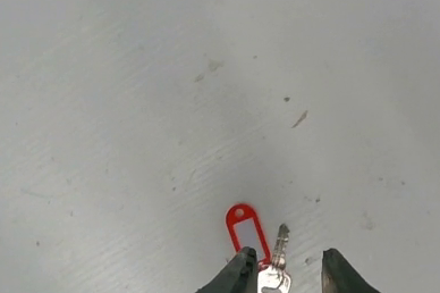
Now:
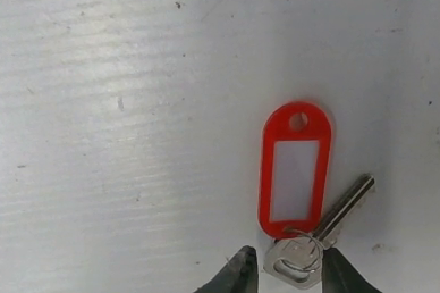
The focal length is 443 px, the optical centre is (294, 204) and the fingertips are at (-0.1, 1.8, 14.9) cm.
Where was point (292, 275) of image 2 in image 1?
out of view
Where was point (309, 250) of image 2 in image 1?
[275, 275]
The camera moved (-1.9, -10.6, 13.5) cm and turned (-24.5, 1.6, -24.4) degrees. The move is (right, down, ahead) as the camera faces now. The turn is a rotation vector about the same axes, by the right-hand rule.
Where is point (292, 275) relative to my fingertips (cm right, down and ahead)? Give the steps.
In image 1: out of view, so can't triangulate
Depth by eye: about 16.8 cm
Right of the camera = (x - centre x) * depth / focal length = (292 - 294) * 16.8 / 443 = -0.1 cm
Down from the camera = (y - centre y) * depth / focal length = (275 - 204) * 16.8 / 443 = 2.7 cm
From the fingertips = (right, down, depth) - fingertips = (-0.1, 2.7, 16.8) - (-0.1, 1.8, 14.9) = (0.0, 0.9, 1.9) cm
Between the fingers? no
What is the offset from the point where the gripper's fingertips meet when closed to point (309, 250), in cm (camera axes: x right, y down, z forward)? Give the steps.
In image 1: (275, 275)
Lens distortion: small
Corrected for the turn = (275, 275) rotated by (24.5, -1.6, 24.4) degrees = (275, 70)
Parallax in y = 70 - 250 = -180 px
Pixels from centre = 70 - 204 = -134 px
Depth = (focal length * move down - pixels from centre * move ahead) / parallax = (443 * (-10.6) - (-134) * 13.5) / (-180) = (-4695.8 - (-1809)) / (-180) = -2886.8 / (-180) = 16.0 cm
Right of the camera = (x - centre x) * depth / focal length = (309 - 294) * 16.0 / 443 = 0.5 cm
Down from the camera = (y - centre y) * depth / focal length = (250 - 204) * 16.0 / 443 = 1.7 cm
From the fingertips = (right, down, depth) - fingertips = (0.5, 1.7, 16.0) - (-0.1, 1.8, 14.9) = (0.6, -0.1, 1.1) cm
Between the fingers? maybe
